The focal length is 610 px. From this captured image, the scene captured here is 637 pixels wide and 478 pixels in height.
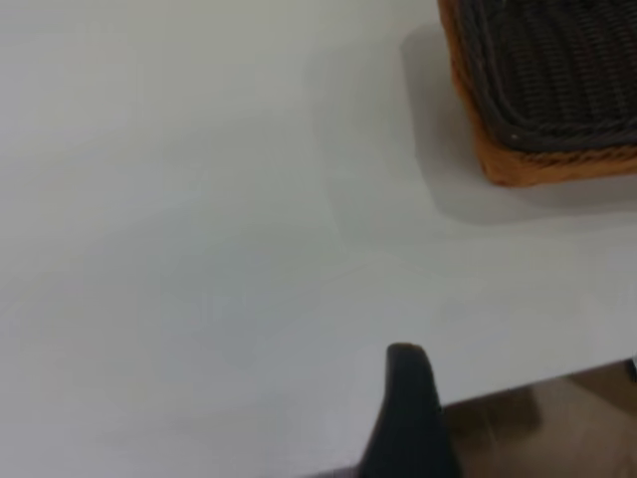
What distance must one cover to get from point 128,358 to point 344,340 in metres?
0.16

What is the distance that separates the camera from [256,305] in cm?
48.2

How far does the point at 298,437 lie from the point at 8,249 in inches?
10.71

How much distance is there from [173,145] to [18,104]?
0.462 feet

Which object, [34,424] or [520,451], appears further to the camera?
[520,451]

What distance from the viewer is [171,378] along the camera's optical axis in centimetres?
45.8

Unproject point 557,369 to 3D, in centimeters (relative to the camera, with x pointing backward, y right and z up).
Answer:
(-47.5, 18.0, -9.6)

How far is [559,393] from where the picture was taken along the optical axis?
53.95 inches

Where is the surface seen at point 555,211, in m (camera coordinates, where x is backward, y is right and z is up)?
(-0.525, 0.197, 0.030)

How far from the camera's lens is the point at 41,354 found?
1.510 feet

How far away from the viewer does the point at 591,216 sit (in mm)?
525

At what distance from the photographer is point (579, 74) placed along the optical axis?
532 mm

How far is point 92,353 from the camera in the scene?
1.517 feet

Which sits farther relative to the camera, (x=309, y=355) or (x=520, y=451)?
(x=520, y=451)

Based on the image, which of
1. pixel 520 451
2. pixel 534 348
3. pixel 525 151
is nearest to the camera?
pixel 525 151

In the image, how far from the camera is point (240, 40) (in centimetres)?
57.2

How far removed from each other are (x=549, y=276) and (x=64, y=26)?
48.6 cm

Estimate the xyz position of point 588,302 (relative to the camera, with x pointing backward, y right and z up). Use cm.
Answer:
(-49.7, 21.3, -4.5)

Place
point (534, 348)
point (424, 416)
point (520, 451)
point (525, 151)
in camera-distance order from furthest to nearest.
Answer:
point (520, 451)
point (534, 348)
point (525, 151)
point (424, 416)

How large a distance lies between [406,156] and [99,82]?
281 millimetres

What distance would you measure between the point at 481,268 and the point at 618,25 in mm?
261

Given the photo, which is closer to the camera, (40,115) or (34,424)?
(34,424)

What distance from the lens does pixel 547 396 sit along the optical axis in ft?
4.48
